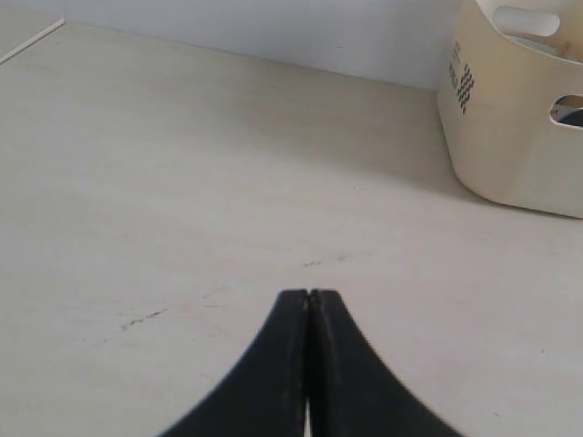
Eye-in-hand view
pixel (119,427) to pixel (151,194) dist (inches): 8
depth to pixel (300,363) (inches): 3
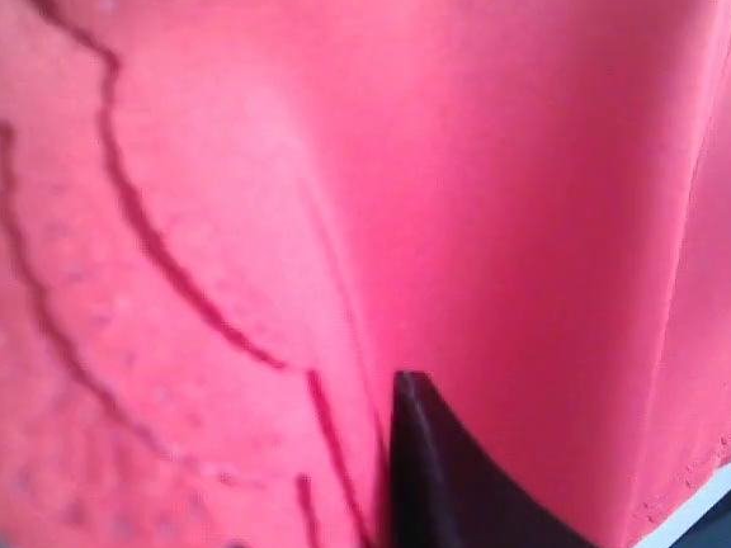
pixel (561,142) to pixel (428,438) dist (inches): 4
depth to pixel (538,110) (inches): 6
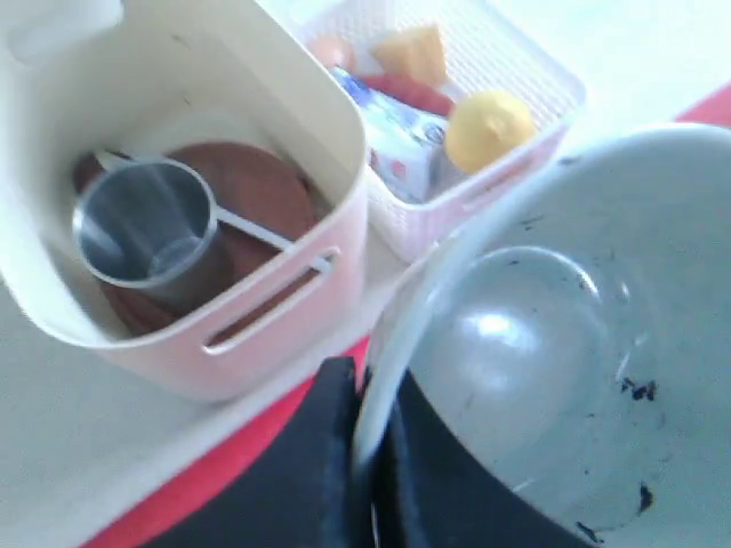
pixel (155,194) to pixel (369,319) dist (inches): 6
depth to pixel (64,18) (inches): 14
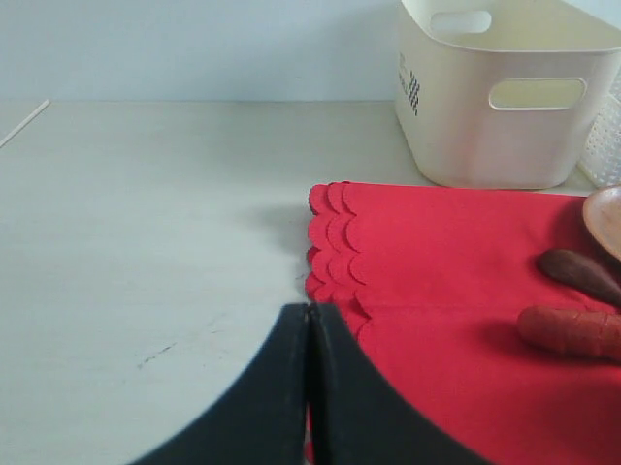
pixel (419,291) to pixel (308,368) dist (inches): 11
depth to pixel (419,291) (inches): 14
